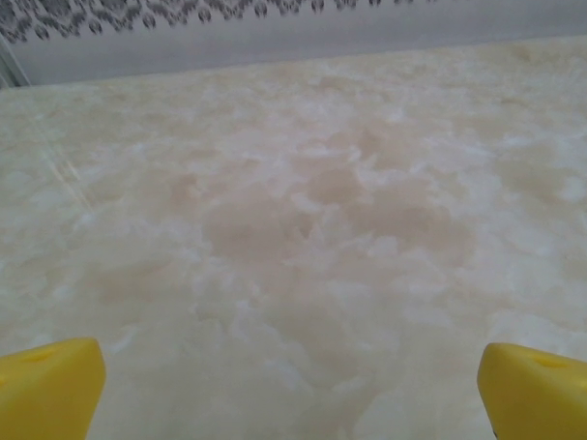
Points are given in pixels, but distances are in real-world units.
distance from the point at column 183, row 19 to the point at column 389, row 301: 0.353m
distance from the point at column 331, row 291 to the point at column 189, row 159: 0.158m
distance from the point at column 305, row 301 to the point at column 211, row 428: 0.076m
the point at column 331, row 291 camera depth: 0.211m
more distant: the point at column 389, row 301 or the point at column 183, row 19: the point at column 183, row 19
the point at column 305, row 301 camera distance: 0.208m
